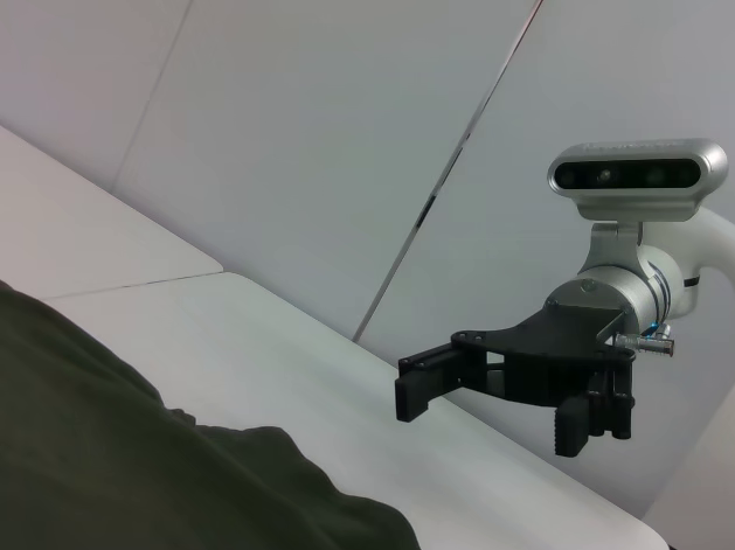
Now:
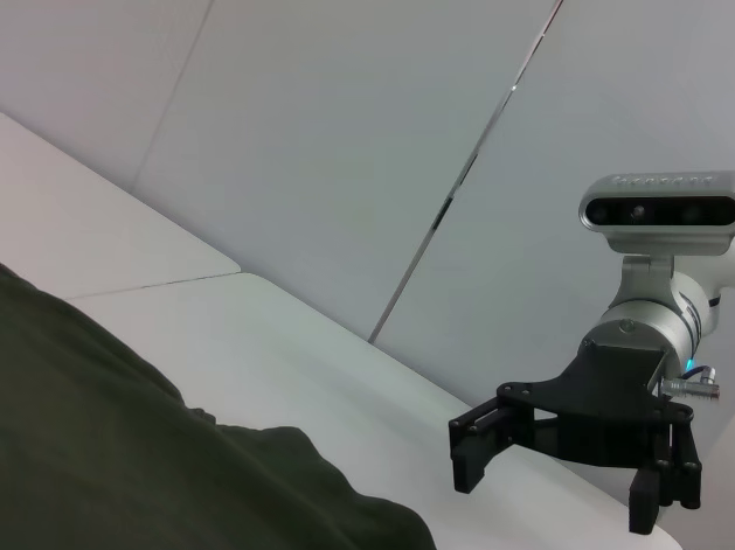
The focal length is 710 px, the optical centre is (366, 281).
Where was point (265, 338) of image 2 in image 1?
[248, 337]
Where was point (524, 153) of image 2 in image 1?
[506, 150]
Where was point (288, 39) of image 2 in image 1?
[268, 36]
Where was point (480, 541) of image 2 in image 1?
[465, 539]
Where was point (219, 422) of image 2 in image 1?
[198, 423]
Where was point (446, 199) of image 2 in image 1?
[430, 197]
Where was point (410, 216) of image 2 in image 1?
[394, 214]
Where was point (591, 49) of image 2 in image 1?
[573, 46]
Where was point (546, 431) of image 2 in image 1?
moved
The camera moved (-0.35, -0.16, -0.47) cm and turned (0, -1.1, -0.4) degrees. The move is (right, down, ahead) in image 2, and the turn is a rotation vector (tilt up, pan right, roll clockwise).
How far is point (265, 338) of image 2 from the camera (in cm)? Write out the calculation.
Same point in image 1: (248, 337)
Lens distortion: small
Corrected for the turn = (248, 337) rotated by (0, 1.1, 0.4) degrees = (262, 336)
Shift in x = 262 - 265 = -3 px, too small to triangulate
Depth by eye ≈ 67.5 cm
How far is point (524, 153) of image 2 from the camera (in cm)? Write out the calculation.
Same point in image 1: (506, 150)
Lens distortion: small
Corrected for the turn = (506, 150) rotated by (0, 1.1, 0.4) degrees = (521, 151)
Shift in x = 521 - 524 = -3 px, too small to triangulate
Depth by eye ≈ 73.8 cm
